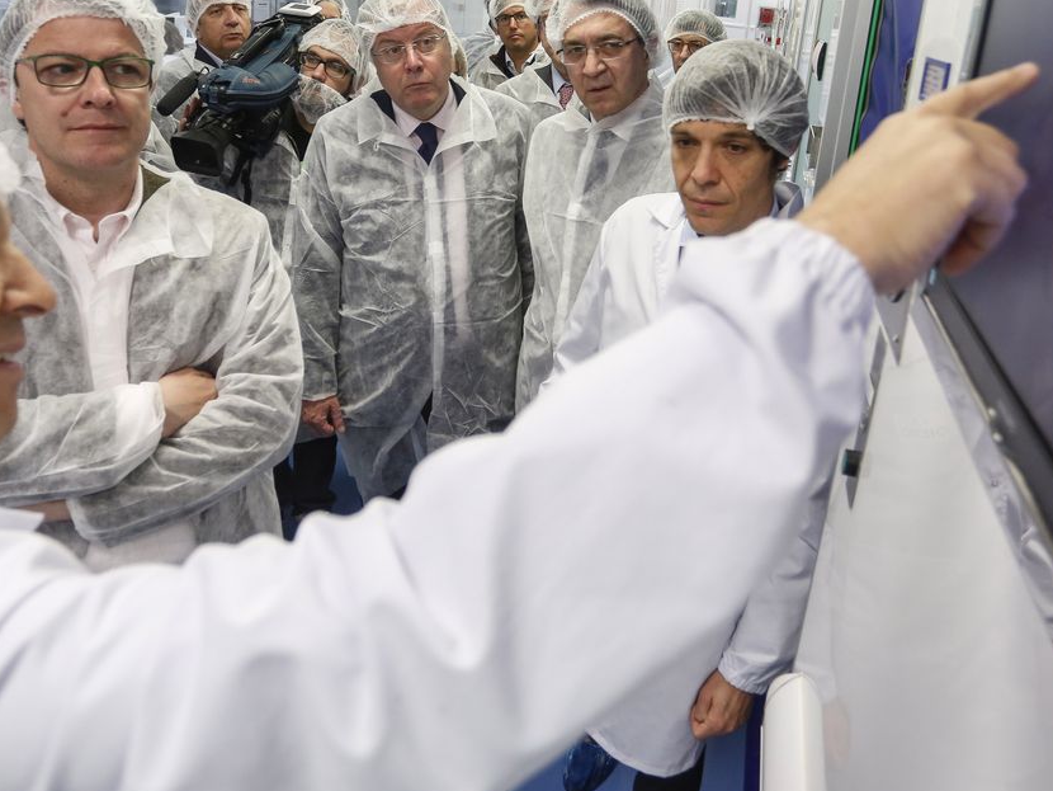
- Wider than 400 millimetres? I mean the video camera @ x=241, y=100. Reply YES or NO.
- NO.
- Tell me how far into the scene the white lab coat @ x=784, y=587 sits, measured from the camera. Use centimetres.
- Approximately 131.6 centimetres.
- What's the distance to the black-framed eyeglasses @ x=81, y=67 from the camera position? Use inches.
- Approximately 51.1 inches.
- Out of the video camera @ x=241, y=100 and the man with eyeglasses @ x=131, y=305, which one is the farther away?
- The video camera.
